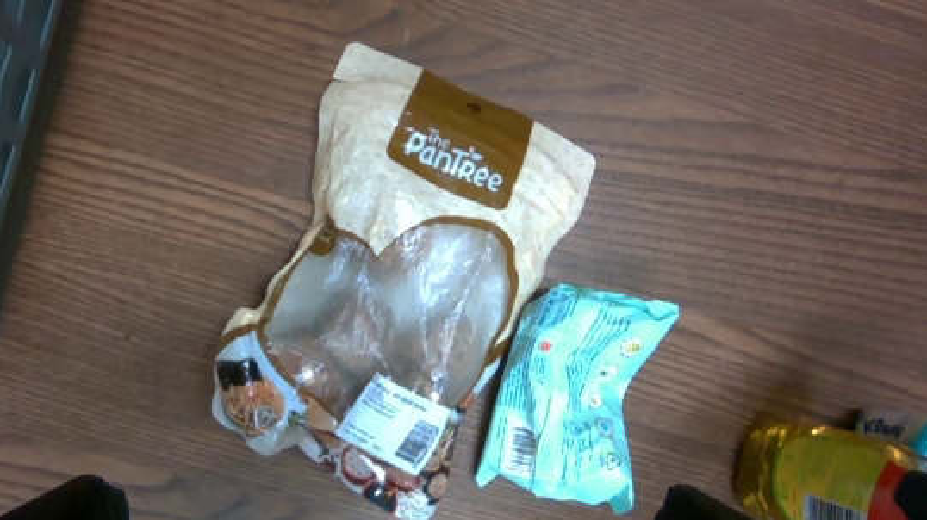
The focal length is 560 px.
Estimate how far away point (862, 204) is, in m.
0.338
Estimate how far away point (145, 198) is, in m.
0.303
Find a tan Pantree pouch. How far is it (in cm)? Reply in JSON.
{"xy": [355, 362], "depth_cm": 27.7}
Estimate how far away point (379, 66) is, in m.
0.306
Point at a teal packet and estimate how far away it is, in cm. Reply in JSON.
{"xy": [593, 333], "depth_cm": 28.7}
